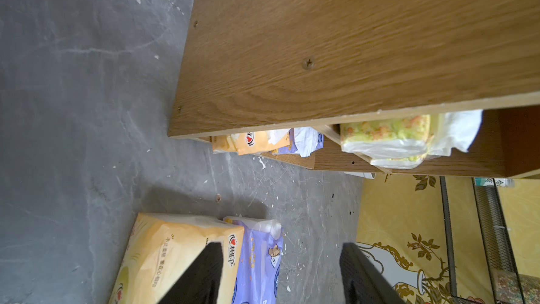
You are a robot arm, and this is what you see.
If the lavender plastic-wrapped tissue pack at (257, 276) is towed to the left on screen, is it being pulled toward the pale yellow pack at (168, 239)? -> yes
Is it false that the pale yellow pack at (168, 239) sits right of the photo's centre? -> yes
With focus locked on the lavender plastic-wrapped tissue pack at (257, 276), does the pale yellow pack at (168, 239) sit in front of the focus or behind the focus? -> in front of the focus
